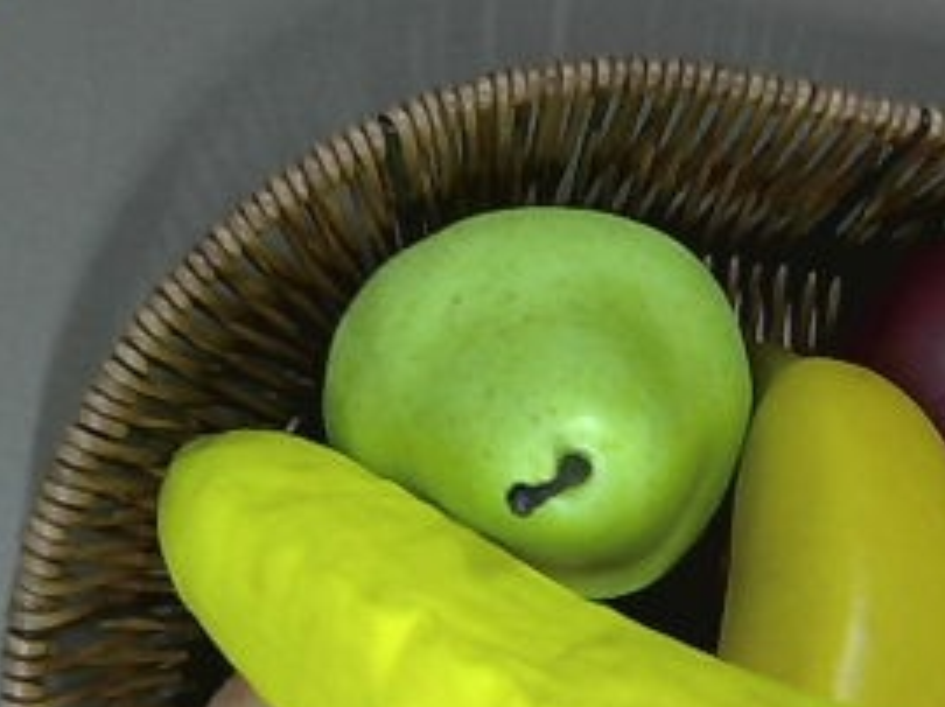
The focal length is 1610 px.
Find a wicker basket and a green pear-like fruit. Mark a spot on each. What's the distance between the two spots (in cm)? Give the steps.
Wicker basket: pixel (789, 176), depth ≈ 31.4 cm
Green pear-like fruit: pixel (540, 365), depth ≈ 25.8 cm
Offset in the image plane ≈ 6.4 cm
Depth offset = 31.4 - 25.8 = 5.6 cm
Distance = sqrt(offset in the image plane^2 + depth offset^2) = sqrt(6.4^2 + 5.6^2) = 8.5 cm
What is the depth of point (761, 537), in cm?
26.3
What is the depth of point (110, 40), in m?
0.319
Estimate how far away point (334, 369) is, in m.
0.283
